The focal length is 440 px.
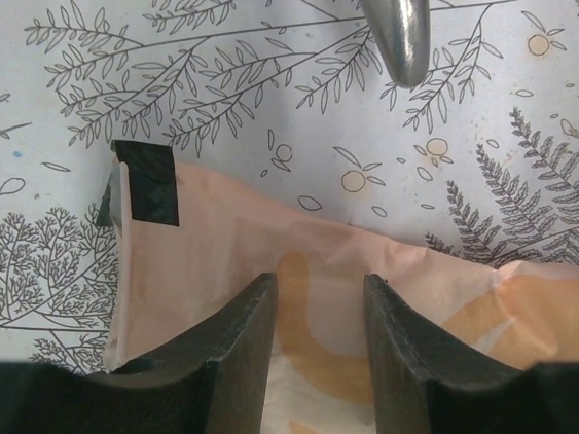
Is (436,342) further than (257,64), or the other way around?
(257,64)

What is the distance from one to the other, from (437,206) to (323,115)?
0.175 ft

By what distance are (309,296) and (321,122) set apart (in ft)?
0.199

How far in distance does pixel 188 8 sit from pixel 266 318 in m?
0.105

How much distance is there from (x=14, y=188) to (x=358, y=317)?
0.119 m

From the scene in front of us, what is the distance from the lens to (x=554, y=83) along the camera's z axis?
6.34 inches

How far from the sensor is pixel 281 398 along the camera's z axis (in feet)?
0.466

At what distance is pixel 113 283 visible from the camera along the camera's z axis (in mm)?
154

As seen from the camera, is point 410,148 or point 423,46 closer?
point 423,46

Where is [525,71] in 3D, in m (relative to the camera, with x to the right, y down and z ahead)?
(0.089, -0.055, 0.160)

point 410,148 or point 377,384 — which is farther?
point 410,148

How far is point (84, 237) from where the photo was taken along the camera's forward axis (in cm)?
15.3

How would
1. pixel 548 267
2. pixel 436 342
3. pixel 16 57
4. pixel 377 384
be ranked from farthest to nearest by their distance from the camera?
pixel 16 57, pixel 548 267, pixel 377 384, pixel 436 342

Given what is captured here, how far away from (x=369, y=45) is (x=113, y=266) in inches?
4.62

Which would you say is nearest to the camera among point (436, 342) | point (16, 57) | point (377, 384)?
point (436, 342)

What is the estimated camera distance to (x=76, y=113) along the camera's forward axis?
0.151 m

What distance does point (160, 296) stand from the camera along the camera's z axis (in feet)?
0.469

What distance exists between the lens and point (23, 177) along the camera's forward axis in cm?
15.1

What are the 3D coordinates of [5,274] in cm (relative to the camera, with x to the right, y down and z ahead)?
(-9.3, 1.9, 15.2)

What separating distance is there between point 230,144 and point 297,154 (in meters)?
0.023

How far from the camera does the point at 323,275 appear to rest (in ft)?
0.475

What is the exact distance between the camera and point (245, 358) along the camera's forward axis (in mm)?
92

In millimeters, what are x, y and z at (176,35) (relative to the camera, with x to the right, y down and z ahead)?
(-37, -61, 152)
